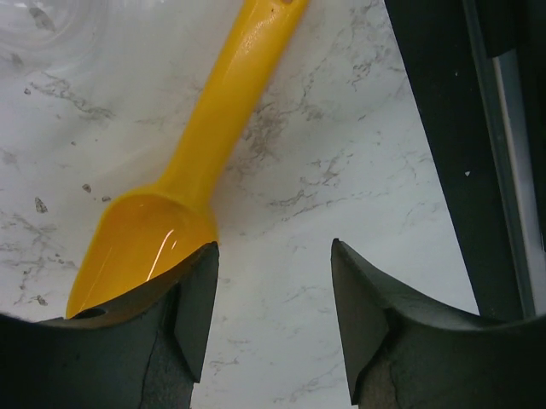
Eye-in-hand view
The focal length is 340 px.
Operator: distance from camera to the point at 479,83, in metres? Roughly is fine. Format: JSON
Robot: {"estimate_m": 0.17}
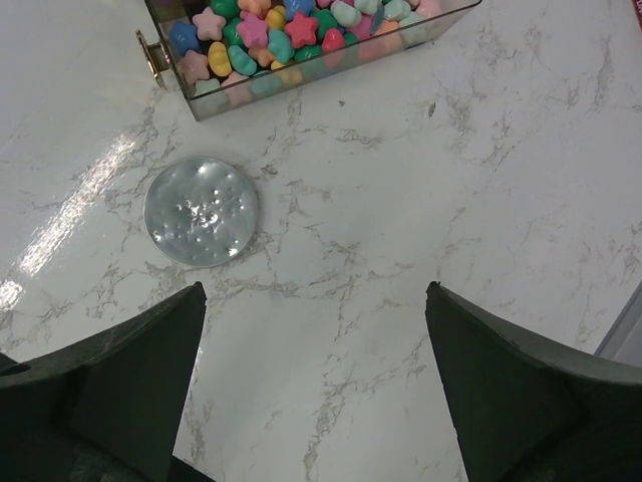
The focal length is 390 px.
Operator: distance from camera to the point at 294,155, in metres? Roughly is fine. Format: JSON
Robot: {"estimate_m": 0.32}
